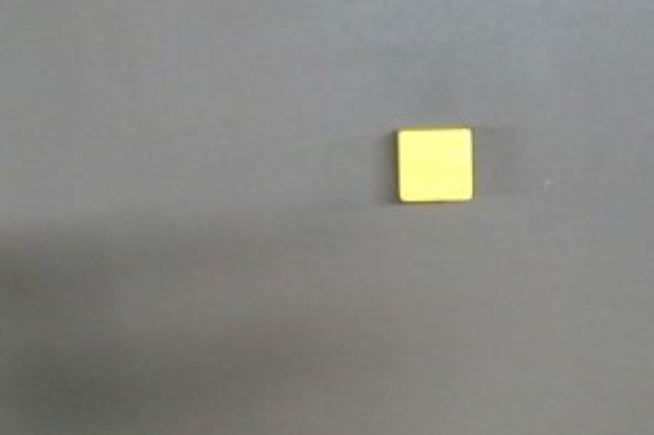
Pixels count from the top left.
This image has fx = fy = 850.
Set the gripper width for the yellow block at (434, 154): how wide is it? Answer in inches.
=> 2.0 inches
